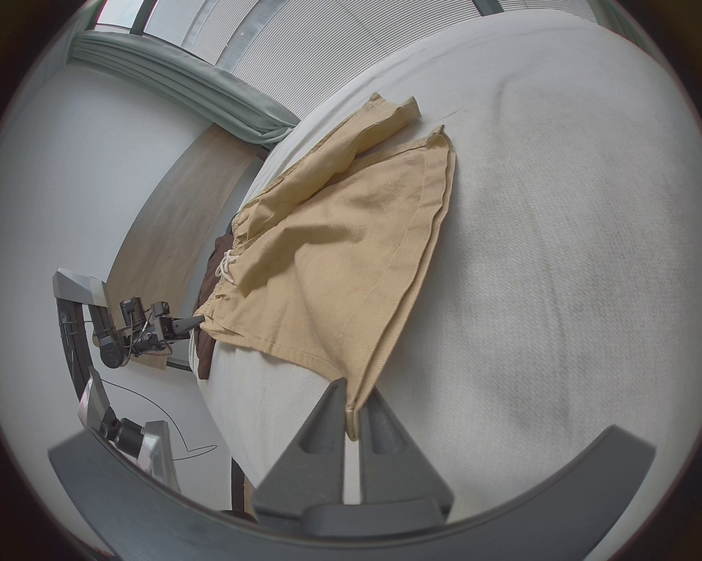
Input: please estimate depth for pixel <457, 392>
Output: 3.2 inches
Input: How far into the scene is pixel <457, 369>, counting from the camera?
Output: 3.3 inches
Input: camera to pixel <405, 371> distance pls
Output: 4.1 inches
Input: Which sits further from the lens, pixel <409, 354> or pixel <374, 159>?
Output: pixel <374, 159>
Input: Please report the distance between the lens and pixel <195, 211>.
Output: 31.1 inches
